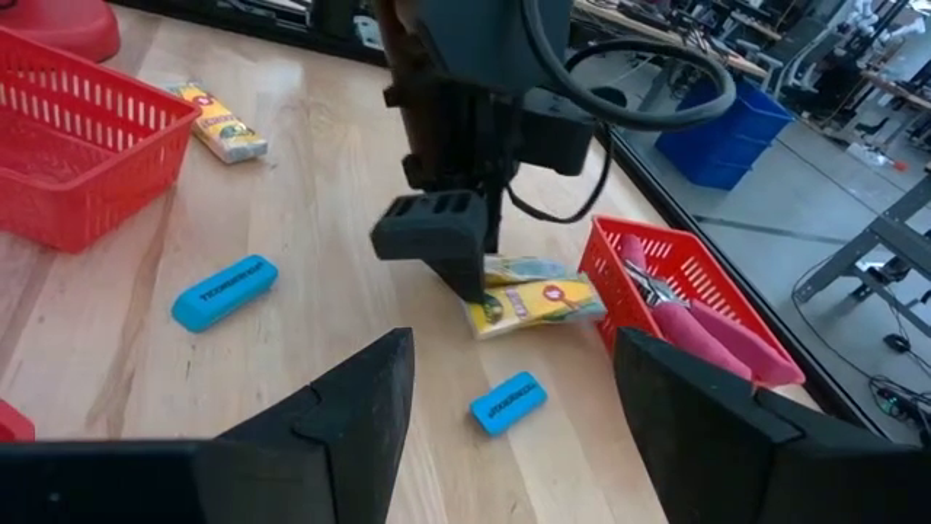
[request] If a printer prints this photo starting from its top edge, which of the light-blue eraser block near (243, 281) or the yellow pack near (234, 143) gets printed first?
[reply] the yellow pack
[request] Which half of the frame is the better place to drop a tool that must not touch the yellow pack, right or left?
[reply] right
